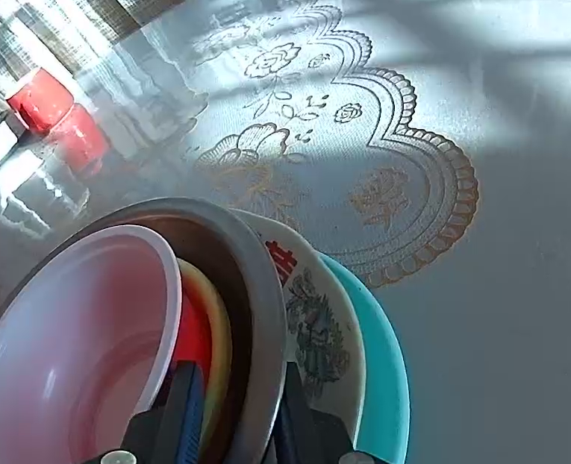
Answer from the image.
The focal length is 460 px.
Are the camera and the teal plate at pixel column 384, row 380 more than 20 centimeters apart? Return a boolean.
False
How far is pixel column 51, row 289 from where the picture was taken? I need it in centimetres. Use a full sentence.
The estimated depth of pixel column 51, row 289 from the camera is 17.9 centimeters.
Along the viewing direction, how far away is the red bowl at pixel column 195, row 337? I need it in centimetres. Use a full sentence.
Relative to the camera, the red bowl at pixel column 195, row 337 sits at a depth of 12.3 centimeters.
